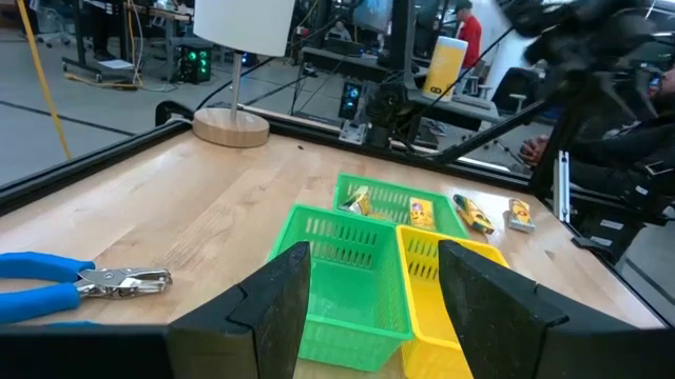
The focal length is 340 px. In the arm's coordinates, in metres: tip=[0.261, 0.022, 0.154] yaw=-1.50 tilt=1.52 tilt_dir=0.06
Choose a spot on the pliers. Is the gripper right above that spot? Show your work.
Pliers: pixel (85, 282)
Where the gripper would land: below the picture
Offset right in the picture: about -0.184 m
Offset up in the picture: about 0.120 m
Picture right, in the arm's axes = (cos(yaw), sin(yaw)) = (cos(-1.50), sin(-1.50)) = (0.071, -0.997)
Picture up, in the arm's axes = (-sin(yaw), cos(yaw)) = (0.997, 0.071)
Move = offset right * picture right + offset up * picture up = -0.184 * (0.071, -0.997) + 0.120 * (0.997, 0.071) = (0.107, 0.192) m
Goal = tip + move = (0.261, 0.022) + (0.107, 0.192) = (0.368, 0.214) m
Distance to move = sqrt(0.107^2 + 0.192^2) = 0.220 m
Lined up (within 0.02 m)? 0.220 >= 0.02, so no
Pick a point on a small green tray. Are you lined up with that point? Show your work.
Small green tray: pixel (390, 195)
Where the gripper would land: below the picture
Offset right in the picture: about 0.081 m
Offset up in the picture: about 0.342 m
Picture right, in the arm's axes = (cos(yaw), sin(yaw)) = (cos(-1.50), sin(-1.50)) = (0.071, -0.997)
Picture up, in the arm's axes = (-sin(yaw), cos(yaw)) = (0.997, 0.071)
Move = offset right * picture right + offset up * picture up = 0.081 * (0.071, -0.997) + 0.342 * (0.997, 0.071) = (0.347, -0.056) m
Goal = tip + move = (0.261, 0.022) + (0.347, -0.056) = (0.608, -0.034) m
Distance to move = sqrt(0.347^2 + (-0.056)^2) = 0.351 m
Lined up (within 0.02 m)? 0.351 >= 0.02, so no
